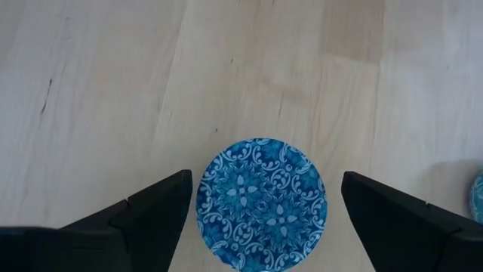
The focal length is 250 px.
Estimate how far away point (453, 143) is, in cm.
17.7
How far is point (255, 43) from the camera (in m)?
0.168
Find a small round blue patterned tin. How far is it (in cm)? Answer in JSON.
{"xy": [262, 197], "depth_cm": 11.3}
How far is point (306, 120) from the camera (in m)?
0.165
